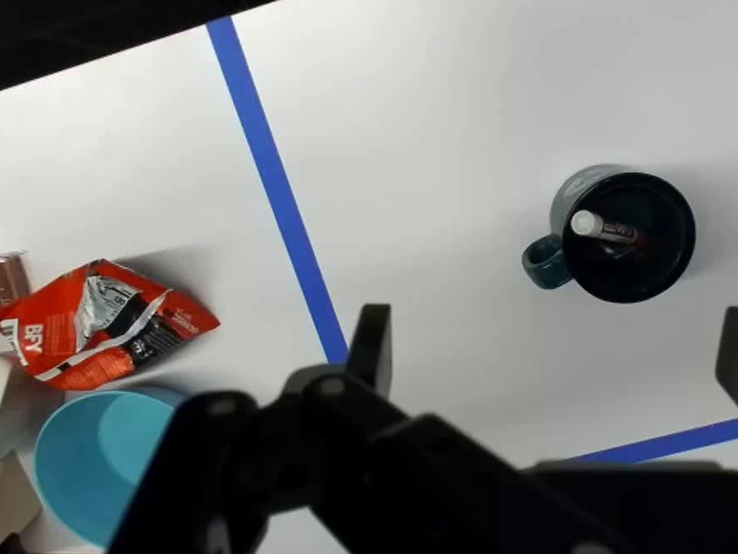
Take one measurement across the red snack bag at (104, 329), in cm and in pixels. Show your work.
Actual size ≈ 10.3 cm
Edge pixels: (76, 268), (124, 374)
Apparent size = √((124 − 76)² + (374 − 268)²) = 116 px
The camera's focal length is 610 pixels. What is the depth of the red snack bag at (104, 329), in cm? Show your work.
Depth = focal length × actual size / apparent size = 610 × 10.3 / 116 = 54.2 cm
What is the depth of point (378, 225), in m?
0.568
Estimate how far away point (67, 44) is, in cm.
137.9
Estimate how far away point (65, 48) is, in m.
1.382
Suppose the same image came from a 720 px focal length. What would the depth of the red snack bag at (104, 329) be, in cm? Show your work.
Depth = focal length × actual size / apparent size = 720 × 10.3 / 116 = 63.9 cm
